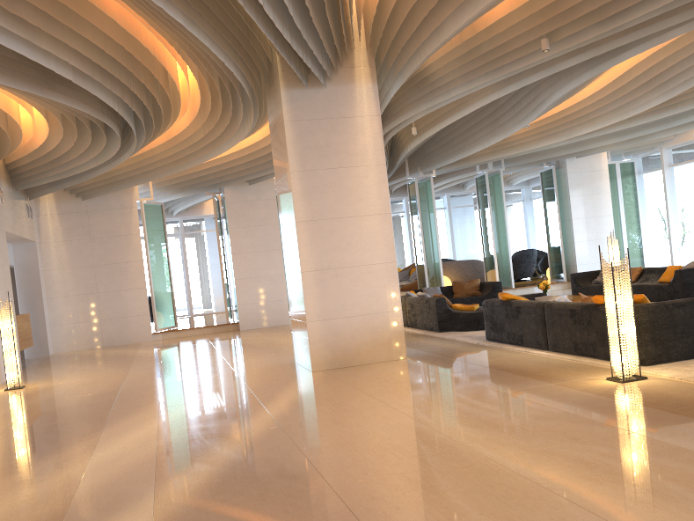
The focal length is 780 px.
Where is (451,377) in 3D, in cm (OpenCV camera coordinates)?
(108, 121, 804)

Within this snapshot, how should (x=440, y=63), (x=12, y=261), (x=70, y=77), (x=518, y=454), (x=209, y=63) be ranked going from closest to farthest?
(x=518, y=454) → (x=70, y=77) → (x=209, y=63) → (x=440, y=63) → (x=12, y=261)

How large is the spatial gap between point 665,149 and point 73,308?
621 inches

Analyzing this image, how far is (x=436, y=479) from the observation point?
4.37m

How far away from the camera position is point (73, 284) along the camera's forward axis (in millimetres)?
18442

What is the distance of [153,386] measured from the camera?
997 cm

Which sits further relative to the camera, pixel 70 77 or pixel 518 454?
pixel 70 77

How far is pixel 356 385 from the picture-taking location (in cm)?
821

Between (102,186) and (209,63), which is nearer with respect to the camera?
(209,63)

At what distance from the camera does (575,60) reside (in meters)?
10.0

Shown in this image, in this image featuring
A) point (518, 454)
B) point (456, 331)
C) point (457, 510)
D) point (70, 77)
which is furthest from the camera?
point (456, 331)

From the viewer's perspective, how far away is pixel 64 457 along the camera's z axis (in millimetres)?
6142

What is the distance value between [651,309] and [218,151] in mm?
8876

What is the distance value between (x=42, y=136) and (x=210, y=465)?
9711 millimetres

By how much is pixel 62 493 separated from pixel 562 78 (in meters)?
9.36

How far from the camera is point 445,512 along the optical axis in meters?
3.78

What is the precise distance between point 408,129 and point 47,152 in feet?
21.9

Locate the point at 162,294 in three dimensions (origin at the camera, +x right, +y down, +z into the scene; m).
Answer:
(-4.58, 0.84, 19.34)

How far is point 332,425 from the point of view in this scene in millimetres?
6218

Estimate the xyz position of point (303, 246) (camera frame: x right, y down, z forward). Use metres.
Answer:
(-0.55, -0.17, 9.71)

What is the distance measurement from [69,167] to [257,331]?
233 inches

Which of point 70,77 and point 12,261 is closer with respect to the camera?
point 70,77

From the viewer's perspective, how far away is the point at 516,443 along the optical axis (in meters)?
4.97
